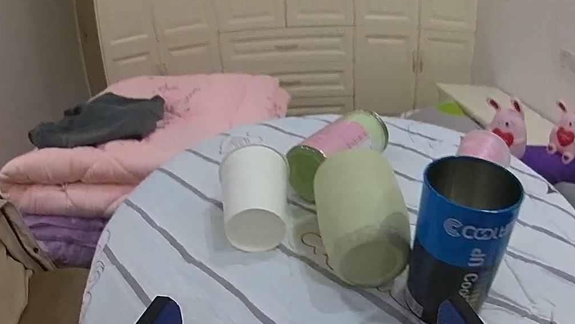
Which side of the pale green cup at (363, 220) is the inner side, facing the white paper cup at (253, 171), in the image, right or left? left
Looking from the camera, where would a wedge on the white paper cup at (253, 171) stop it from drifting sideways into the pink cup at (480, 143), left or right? right
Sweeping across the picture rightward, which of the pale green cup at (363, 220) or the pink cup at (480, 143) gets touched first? the pale green cup
